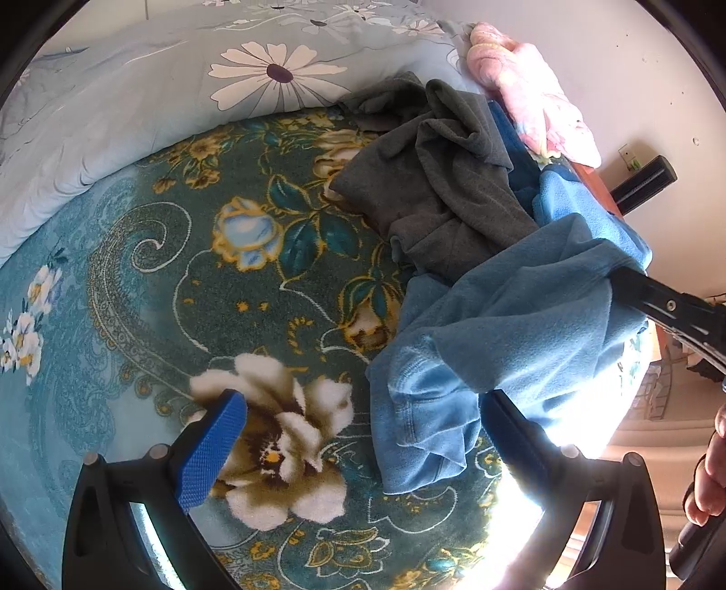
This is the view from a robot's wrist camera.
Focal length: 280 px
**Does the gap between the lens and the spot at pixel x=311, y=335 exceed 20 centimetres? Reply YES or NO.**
YES

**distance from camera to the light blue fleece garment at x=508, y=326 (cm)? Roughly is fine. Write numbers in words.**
eleven centimetres

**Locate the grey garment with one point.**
x=445, y=181

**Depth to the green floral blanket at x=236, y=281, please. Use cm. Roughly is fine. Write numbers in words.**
twenty-four centimetres

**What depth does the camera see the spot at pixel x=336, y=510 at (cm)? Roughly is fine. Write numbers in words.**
twenty centimetres

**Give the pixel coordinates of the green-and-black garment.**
not in view

